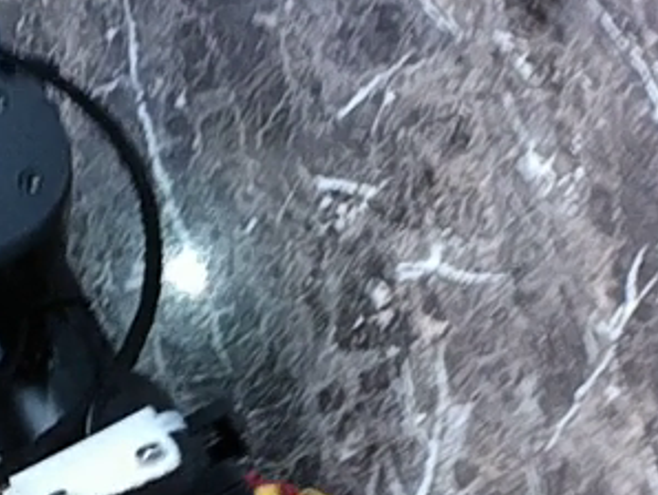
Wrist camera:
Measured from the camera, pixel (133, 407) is 239 millimetres away.
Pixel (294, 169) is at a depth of 453 millimetres.
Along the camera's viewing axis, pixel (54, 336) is 240 millimetres out.
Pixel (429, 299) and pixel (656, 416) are 169 millimetres apart.
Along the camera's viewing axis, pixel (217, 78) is 470 millimetres out.
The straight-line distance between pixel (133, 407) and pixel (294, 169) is 240 millimetres.
